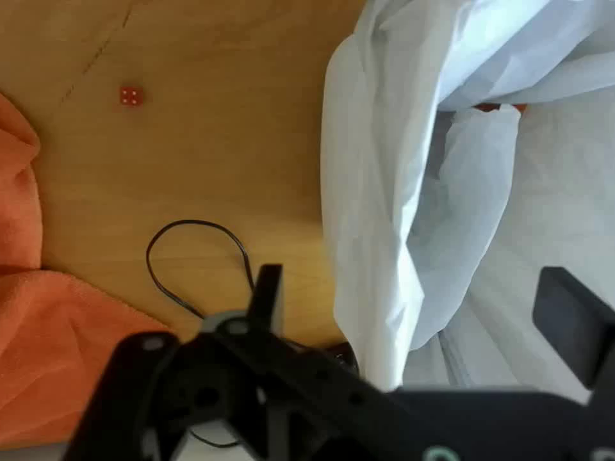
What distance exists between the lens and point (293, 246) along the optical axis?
1.633ft

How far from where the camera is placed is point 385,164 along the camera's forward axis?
18.2 cm

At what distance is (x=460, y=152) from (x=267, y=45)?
20.4 centimetres

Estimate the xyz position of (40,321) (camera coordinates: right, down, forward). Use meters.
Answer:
(-0.239, 0.081, 0.428)

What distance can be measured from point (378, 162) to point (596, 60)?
0.477ft

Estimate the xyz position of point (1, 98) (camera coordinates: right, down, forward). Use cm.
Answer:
(-24.4, -10.6, 38.2)

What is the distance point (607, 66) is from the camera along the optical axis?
241 millimetres

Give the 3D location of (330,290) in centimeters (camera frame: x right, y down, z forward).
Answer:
(2.6, 6.7, 52.5)

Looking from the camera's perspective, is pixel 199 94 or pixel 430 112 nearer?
pixel 430 112

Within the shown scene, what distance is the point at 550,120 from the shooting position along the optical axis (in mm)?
347

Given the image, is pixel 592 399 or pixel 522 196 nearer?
pixel 592 399

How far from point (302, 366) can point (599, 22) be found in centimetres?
22.4

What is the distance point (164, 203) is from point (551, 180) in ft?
1.101

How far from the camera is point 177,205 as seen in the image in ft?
1.495

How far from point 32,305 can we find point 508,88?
1.345ft

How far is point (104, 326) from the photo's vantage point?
0.465 m

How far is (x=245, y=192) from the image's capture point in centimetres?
46.5

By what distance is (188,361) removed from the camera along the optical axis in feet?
0.363

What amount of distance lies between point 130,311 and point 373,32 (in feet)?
1.246

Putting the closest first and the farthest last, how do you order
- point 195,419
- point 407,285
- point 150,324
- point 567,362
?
point 195,419, point 567,362, point 407,285, point 150,324

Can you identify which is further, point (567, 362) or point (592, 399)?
point (567, 362)

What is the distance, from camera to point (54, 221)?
1.434ft

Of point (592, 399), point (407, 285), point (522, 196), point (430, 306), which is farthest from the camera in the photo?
point (522, 196)
